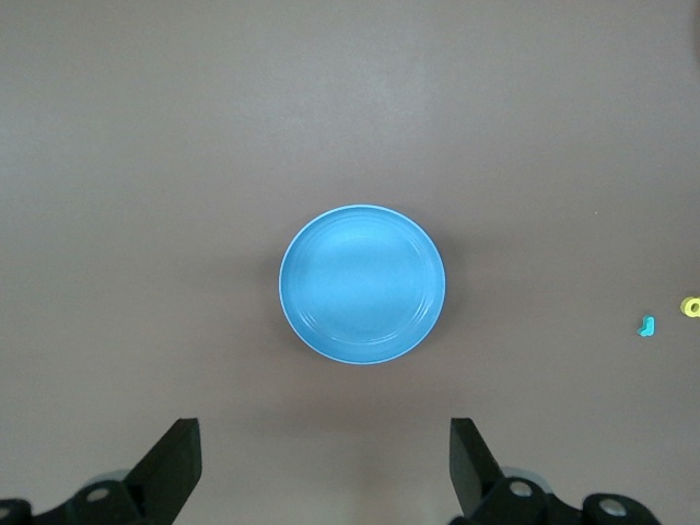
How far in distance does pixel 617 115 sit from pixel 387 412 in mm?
455

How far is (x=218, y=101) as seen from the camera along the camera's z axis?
47.9 cm

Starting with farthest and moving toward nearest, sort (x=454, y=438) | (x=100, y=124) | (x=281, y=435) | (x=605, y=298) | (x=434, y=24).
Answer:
1. (x=281, y=435)
2. (x=605, y=298)
3. (x=100, y=124)
4. (x=434, y=24)
5. (x=454, y=438)

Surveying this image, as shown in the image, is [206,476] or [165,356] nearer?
[165,356]

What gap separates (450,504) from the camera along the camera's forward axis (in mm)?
600

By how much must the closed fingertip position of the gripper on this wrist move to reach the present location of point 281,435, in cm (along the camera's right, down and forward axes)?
(-8.8, 16.9, 41.5)

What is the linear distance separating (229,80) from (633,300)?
0.553 meters

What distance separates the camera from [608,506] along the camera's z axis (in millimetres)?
95

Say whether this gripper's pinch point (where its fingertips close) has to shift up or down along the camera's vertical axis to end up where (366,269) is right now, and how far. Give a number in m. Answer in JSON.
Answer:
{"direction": "up", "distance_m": 0.059}

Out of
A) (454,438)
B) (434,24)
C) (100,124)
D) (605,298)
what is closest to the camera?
(454,438)

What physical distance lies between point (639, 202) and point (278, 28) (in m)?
0.460

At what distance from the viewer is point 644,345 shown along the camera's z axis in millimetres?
539

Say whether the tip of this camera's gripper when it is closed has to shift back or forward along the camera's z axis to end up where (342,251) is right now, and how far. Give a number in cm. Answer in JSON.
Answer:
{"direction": "forward", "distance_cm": 34.9}

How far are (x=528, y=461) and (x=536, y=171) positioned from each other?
0.390 m

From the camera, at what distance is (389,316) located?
53.0 centimetres

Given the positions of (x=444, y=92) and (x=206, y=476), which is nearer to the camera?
(x=444, y=92)

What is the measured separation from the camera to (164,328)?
0.546 meters

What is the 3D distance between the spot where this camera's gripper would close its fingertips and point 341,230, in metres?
0.359

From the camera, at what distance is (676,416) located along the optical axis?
1.842ft

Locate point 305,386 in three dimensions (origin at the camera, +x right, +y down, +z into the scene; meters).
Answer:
(-0.063, 0.158, 0.562)

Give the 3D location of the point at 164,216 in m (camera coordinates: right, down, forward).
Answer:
(-0.229, -0.062, 0.512)

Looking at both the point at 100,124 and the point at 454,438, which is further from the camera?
the point at 100,124

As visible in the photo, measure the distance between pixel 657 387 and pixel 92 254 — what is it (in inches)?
29.42

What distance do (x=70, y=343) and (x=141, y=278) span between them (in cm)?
13.9

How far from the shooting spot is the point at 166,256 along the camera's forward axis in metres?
0.524

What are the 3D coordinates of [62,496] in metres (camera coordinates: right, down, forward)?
(-0.420, 0.330, 0.608)

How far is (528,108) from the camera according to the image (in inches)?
18.70
